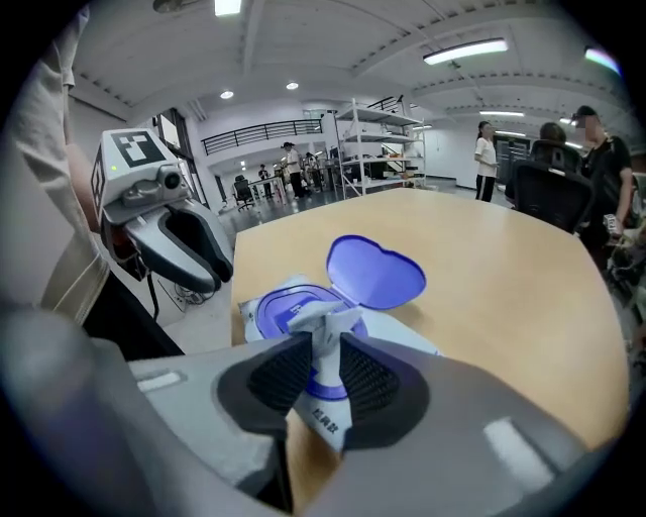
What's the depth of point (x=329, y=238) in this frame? 0.391 meters
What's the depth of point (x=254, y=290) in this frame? 0.259 meters
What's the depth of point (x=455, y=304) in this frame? 0.159 meters
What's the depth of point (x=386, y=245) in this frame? 0.315 meters
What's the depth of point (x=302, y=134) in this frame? 5.351 meters
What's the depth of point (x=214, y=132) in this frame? 4.430 meters
